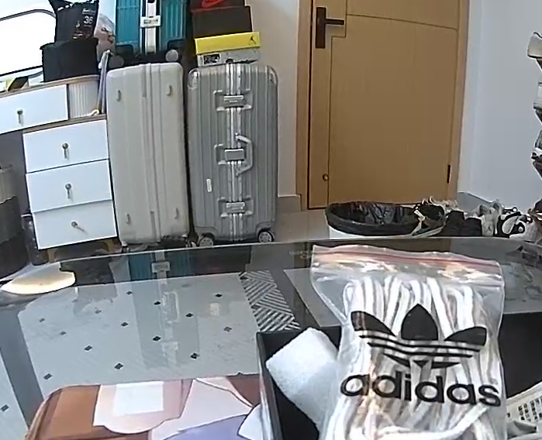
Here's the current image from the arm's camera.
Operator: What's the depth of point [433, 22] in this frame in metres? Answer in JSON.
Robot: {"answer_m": 2.34}
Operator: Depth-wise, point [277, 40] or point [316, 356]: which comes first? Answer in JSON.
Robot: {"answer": "point [316, 356]"}
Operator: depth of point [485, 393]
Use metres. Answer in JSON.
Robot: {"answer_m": 0.11}
